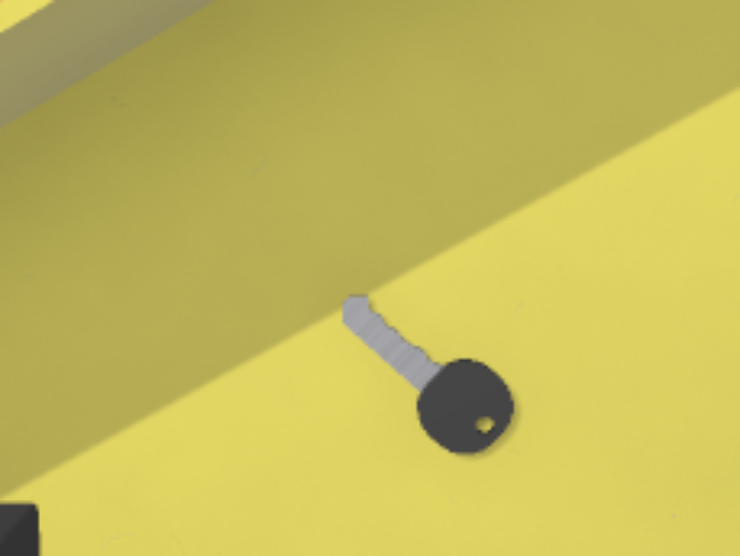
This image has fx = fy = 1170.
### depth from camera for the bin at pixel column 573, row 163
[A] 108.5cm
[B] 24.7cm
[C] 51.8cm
B

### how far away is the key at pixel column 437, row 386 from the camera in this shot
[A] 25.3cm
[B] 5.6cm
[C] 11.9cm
A

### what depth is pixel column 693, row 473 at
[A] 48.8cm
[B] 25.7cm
B

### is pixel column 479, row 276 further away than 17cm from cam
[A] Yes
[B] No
A

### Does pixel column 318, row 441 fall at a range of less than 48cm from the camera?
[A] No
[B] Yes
B

